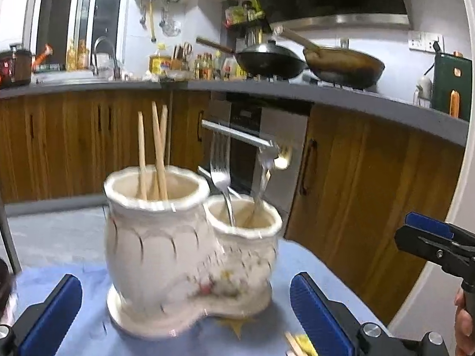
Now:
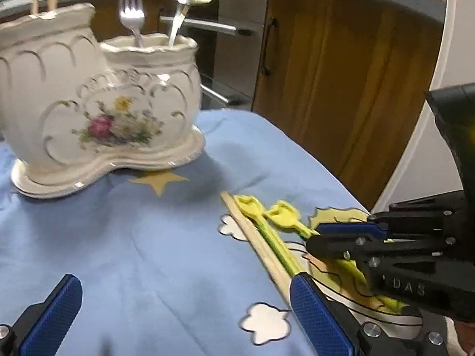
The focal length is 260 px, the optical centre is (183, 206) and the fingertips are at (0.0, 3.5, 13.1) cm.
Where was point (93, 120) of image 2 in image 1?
[202, 285]
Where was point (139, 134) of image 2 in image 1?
[232, 294]
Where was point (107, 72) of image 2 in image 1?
[218, 250]
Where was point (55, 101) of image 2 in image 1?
[180, 276]
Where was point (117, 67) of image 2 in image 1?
[225, 244]
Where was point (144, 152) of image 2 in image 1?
[232, 305]
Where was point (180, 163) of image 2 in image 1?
[256, 311]
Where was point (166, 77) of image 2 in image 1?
[261, 255]
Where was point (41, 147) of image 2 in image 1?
[157, 305]
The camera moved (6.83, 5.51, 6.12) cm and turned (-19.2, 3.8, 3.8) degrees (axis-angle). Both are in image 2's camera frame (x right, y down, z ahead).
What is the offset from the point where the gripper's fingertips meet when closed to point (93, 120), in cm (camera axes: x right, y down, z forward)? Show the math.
Same point in image 1: (202, 285)
Lens distortion: too large to triangulate
Estimated depth ≈ 17.1 cm
Right of the camera ≈ -6.4 cm
Down from the camera ≈ -6.2 cm
From the fingertips = (right, down, depth) - fingertips = (-6.4, -6.2, 17.1) - (0.0, 3.5, 13.1) = (-6.4, -9.7, 4.0) cm
Between the fingers? no
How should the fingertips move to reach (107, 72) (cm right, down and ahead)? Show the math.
Same point in image 1: (218, 250)
Lens distortion: too large to triangulate
Estimated depth ≈ 16.1 cm
Right of the camera ≈ -5.4 cm
Down from the camera ≈ -9.4 cm
From the fingertips = (right, down, depth) - fingertips = (-5.4, -9.4, 16.1) - (0.0, 3.5, 13.1) = (-5.4, -12.9, 3.0) cm
Between the fingers? no
